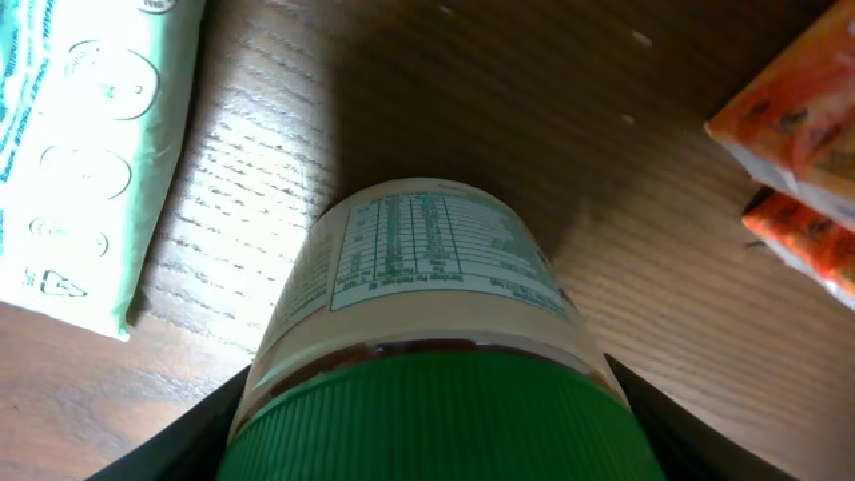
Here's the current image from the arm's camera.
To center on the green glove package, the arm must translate left.
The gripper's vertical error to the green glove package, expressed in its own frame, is 7.0 cm up.
